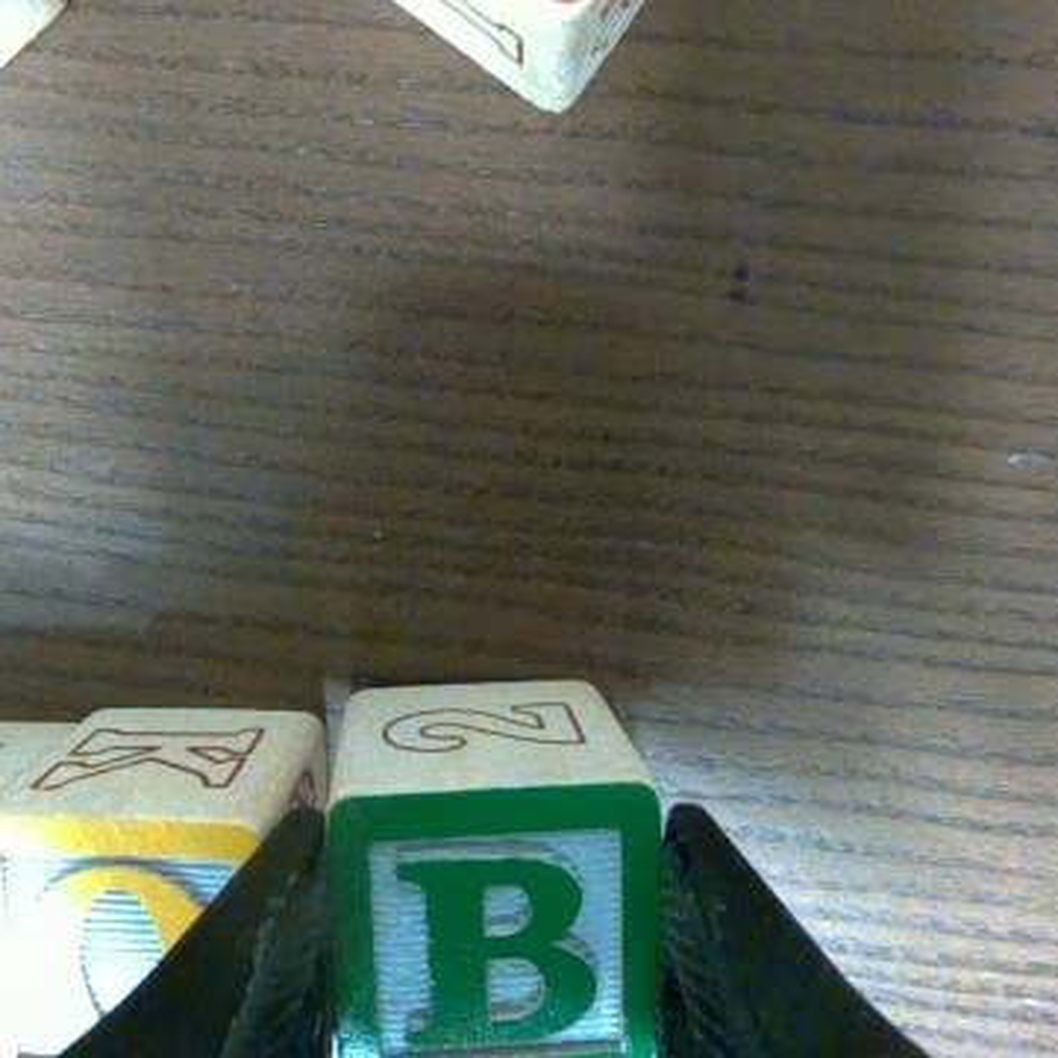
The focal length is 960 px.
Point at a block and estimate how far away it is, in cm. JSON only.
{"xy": [498, 821], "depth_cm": 8.0}
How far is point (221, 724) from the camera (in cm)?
11.1
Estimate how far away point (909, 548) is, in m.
0.110
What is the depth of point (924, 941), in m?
0.118
